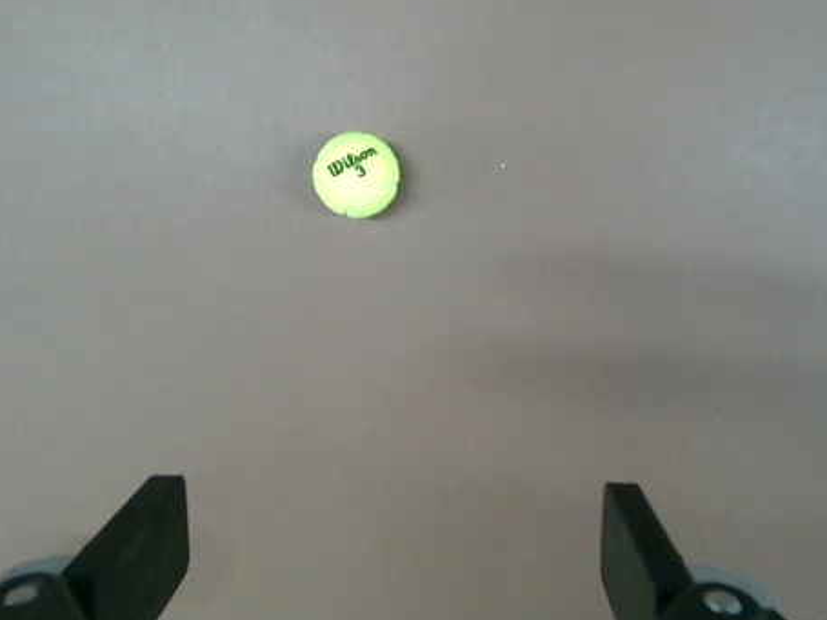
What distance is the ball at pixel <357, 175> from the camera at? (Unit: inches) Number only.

21.5

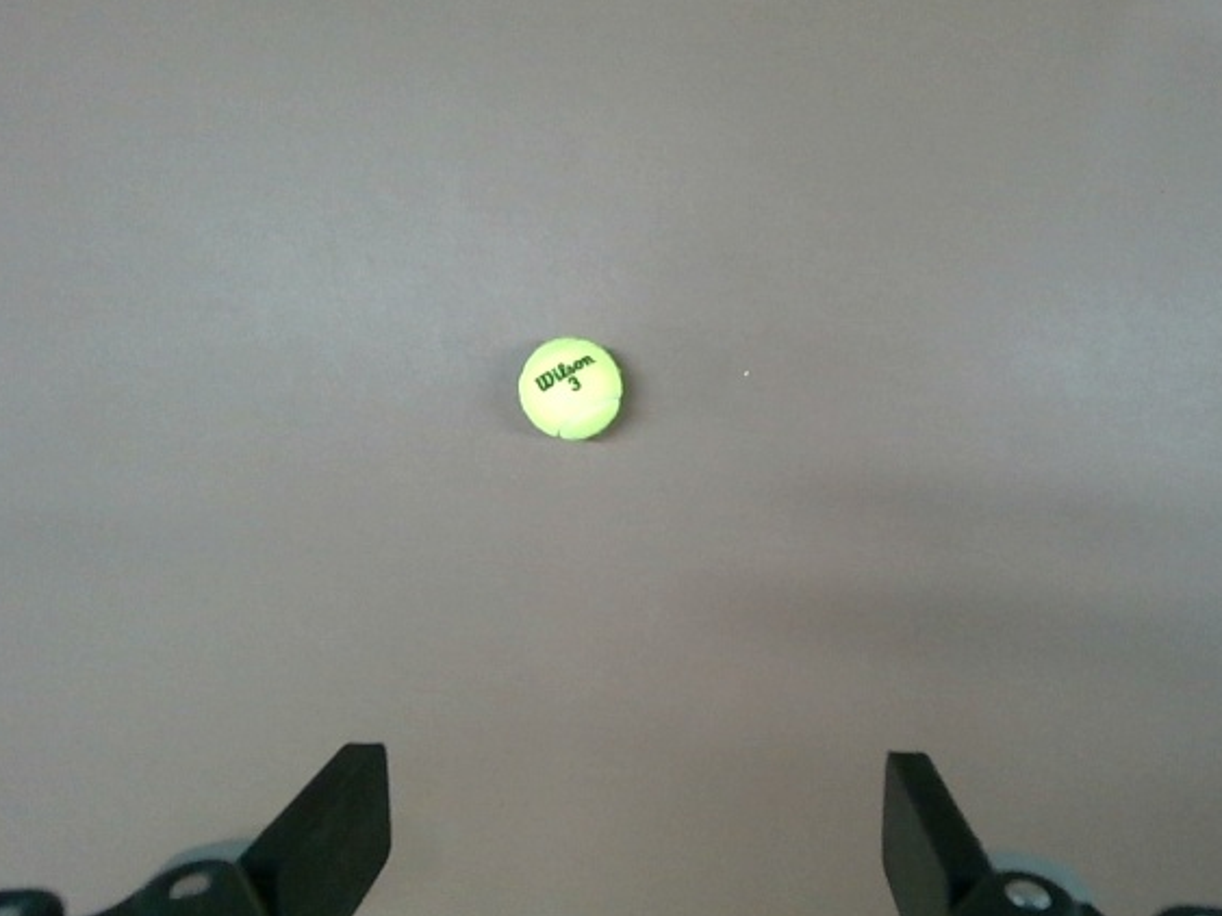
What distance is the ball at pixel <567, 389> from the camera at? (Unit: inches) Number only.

21.5

